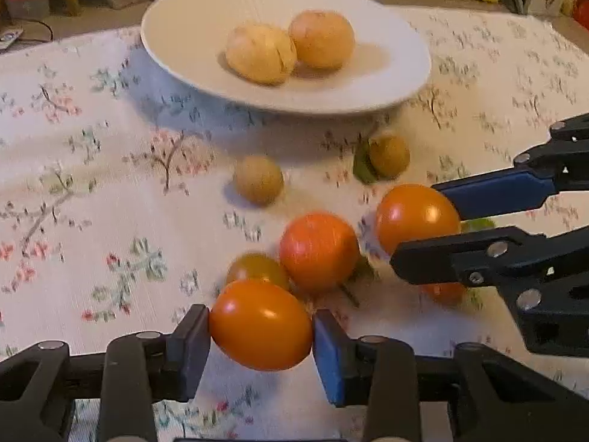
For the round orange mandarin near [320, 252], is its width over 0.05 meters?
no

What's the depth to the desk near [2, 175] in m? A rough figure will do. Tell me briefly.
Estimated at 0.24 meters.

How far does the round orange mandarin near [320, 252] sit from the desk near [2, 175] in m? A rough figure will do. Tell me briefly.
approx 0.19 meters

